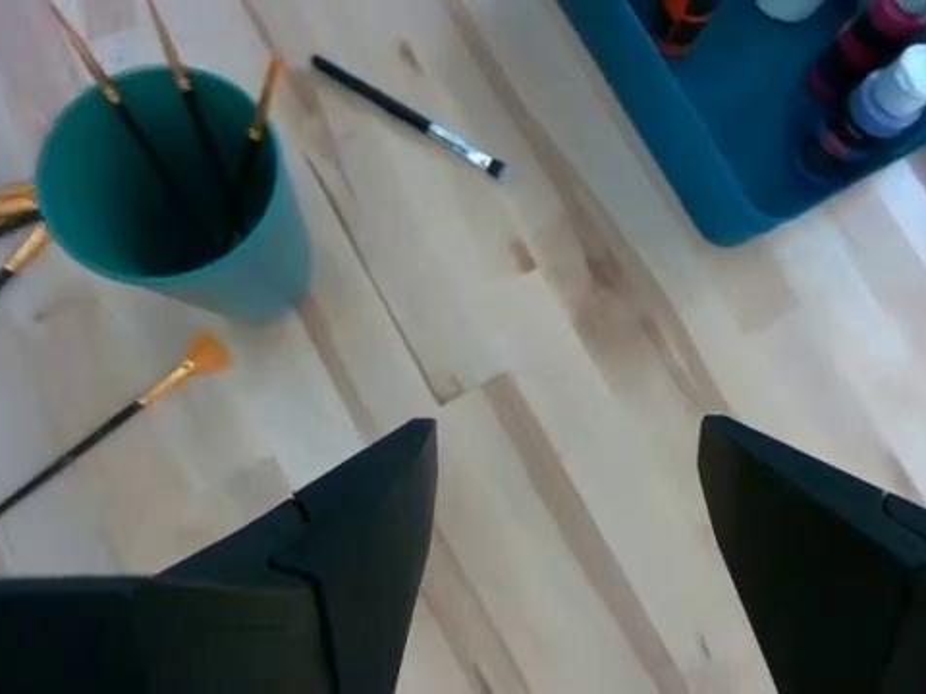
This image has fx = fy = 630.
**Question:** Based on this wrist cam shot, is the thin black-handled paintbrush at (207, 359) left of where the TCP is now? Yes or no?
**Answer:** yes

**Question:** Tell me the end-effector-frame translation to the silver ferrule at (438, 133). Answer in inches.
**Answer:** In the end effector's own frame, reaching the silver ferrule at (438, 133) takes a move of 2.4 inches left, 1.6 inches up and 11.4 inches forward.

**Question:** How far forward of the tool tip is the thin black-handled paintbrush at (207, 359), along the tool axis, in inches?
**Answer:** 8.4 inches along the approach axis.

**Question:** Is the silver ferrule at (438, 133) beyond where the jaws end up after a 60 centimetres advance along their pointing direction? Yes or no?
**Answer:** no

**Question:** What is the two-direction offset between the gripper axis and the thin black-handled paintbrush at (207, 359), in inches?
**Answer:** Move the gripper 7.0 inches left and 2.8 inches down.

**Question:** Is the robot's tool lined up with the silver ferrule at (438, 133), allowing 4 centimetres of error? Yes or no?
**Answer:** no

